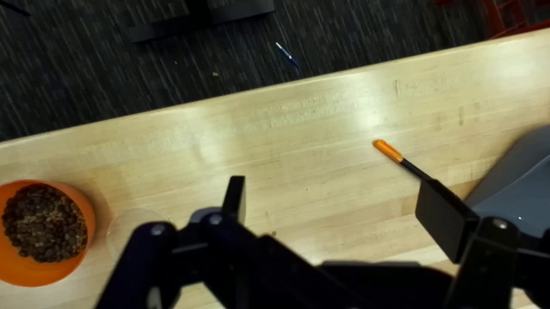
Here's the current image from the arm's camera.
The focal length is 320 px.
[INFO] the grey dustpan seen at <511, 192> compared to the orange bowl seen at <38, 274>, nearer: The orange bowl
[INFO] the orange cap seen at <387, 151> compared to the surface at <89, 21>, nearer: The orange cap seen at <387, 151>
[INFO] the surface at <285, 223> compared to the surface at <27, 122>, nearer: The surface at <285, 223>
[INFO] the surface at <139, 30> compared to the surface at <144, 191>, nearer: The surface at <144, 191>
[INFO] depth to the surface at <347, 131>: 408 millimeters
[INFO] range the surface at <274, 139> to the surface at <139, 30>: 1105 millimeters
